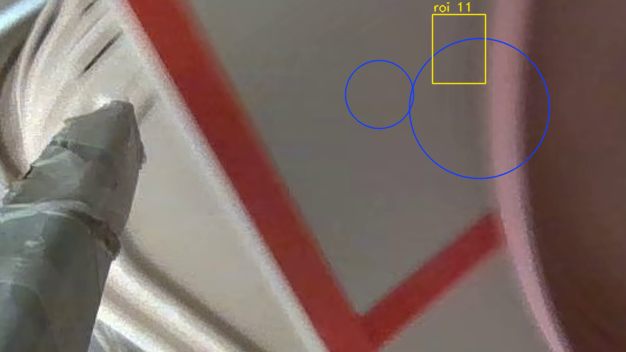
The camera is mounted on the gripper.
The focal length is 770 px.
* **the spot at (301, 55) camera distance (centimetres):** 14.4
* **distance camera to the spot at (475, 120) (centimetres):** 16.3
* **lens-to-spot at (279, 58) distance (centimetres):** 14.2
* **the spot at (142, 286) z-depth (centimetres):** 24.4
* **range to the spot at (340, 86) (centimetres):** 14.8
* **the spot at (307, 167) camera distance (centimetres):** 15.0
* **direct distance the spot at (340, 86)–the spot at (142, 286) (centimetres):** 12.3
